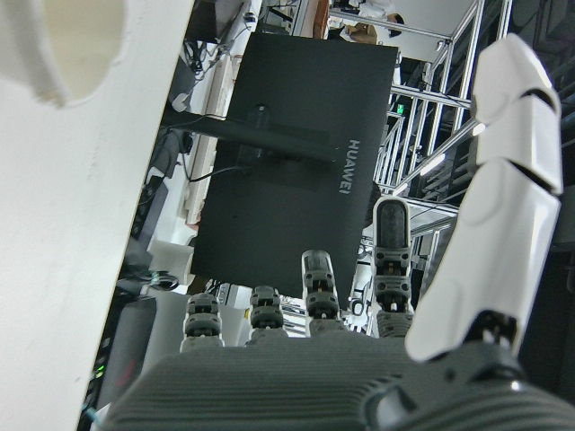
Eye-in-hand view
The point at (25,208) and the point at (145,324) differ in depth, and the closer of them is the point at (25,208).
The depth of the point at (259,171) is 81.3cm.
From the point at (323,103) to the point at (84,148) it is 50.1cm.
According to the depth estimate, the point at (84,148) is 42.9cm from the camera.
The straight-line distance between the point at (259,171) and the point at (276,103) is 14.3cm.
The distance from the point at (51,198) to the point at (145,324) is 45.2cm.
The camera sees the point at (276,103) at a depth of 83.4cm.
